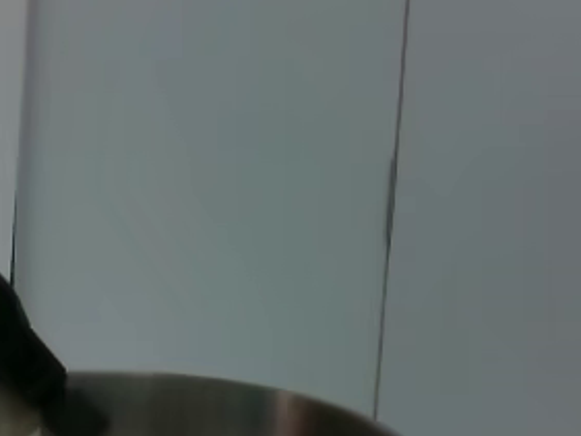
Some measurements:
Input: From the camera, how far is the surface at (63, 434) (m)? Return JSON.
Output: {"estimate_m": 0.46}
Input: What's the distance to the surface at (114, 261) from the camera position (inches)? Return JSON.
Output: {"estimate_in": 36}
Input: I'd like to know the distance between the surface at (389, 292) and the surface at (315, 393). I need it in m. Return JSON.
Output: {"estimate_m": 0.09}
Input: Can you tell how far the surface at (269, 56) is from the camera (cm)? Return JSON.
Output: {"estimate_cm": 79}
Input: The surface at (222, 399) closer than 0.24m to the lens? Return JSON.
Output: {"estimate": false}
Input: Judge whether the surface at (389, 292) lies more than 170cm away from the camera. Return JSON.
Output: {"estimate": false}
